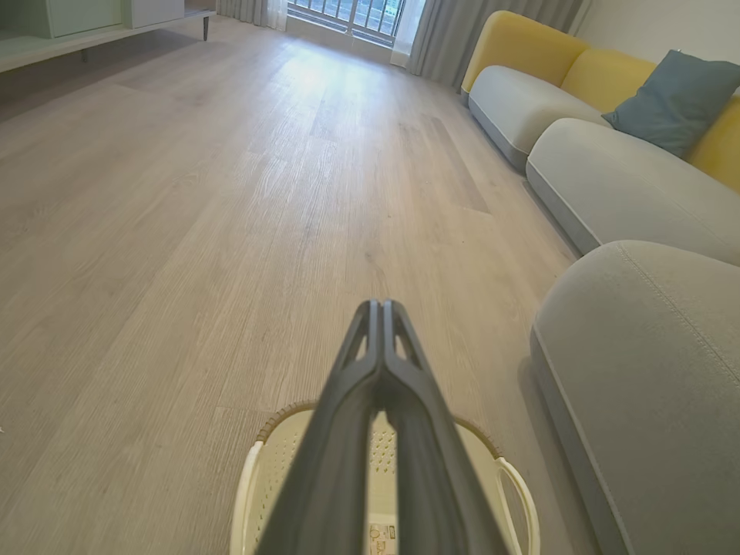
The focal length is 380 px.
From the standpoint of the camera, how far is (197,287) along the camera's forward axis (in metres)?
0.742

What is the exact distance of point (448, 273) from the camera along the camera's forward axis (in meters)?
0.996

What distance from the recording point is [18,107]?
42.20 inches

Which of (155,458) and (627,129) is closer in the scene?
(155,458)

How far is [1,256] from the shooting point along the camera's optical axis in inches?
26.89

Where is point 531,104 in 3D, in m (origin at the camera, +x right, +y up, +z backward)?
(0.778, 0.837, -1.742)

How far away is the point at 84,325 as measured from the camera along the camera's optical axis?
62.1 centimetres

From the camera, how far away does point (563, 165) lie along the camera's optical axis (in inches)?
56.24

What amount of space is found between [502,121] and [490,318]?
1481mm

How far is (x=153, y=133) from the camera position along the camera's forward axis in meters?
1.159

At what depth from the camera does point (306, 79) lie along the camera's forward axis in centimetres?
210.8

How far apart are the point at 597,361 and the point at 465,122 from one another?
7.031 ft

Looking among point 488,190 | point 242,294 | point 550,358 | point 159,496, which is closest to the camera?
point 159,496

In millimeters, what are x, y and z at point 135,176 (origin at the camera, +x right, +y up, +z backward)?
(-593, 255, -966)

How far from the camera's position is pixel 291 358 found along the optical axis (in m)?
0.669

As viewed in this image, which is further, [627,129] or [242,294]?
[627,129]

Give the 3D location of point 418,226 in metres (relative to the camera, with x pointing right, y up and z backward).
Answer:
(0.150, 0.158, -1.149)

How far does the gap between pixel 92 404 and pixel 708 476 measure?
0.755 m

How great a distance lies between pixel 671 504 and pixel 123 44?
240.1 centimetres

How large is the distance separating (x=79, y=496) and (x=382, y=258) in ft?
2.322

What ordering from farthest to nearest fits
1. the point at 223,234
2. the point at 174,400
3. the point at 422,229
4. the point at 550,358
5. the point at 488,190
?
the point at 488,190
the point at 422,229
the point at 223,234
the point at 550,358
the point at 174,400

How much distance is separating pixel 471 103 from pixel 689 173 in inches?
64.10

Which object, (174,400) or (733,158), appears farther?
(733,158)
